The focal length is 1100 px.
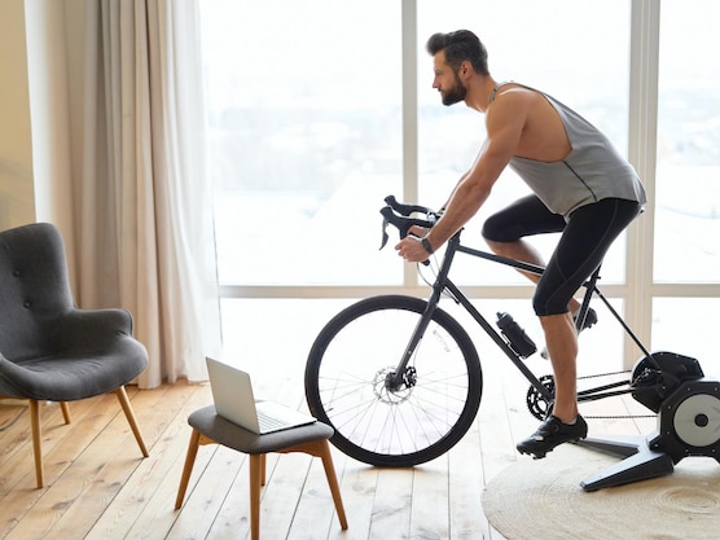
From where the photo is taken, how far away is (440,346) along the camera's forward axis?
13.0 ft

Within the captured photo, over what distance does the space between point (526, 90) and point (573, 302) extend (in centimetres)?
75

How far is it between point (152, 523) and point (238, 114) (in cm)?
213

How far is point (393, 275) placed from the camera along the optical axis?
4.93 metres

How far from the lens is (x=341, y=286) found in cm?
489

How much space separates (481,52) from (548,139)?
0.36m

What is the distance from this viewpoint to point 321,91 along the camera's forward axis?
4.79 m

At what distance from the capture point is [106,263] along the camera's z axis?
15.9ft

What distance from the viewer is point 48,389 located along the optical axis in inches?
140

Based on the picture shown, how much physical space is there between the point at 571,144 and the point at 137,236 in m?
2.13

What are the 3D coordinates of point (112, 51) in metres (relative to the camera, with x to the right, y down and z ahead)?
(-1.04, -0.92, 4.60)

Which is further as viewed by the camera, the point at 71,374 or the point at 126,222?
the point at 126,222

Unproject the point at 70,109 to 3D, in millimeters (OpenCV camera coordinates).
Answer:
(-1257, -698, 4766)

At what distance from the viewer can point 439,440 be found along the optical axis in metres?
3.76

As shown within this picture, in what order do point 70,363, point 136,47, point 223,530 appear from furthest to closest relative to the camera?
point 136,47 → point 70,363 → point 223,530

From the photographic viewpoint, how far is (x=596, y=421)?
424 centimetres

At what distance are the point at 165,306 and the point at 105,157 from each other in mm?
702

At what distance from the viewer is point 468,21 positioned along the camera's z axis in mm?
4659

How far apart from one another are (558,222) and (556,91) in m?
1.24

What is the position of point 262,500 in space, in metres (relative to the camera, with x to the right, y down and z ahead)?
(-0.31, 0.73, 3.46)

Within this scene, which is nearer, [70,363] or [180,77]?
[70,363]

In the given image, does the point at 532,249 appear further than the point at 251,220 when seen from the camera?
No

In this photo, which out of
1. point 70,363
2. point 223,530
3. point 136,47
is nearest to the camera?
point 223,530
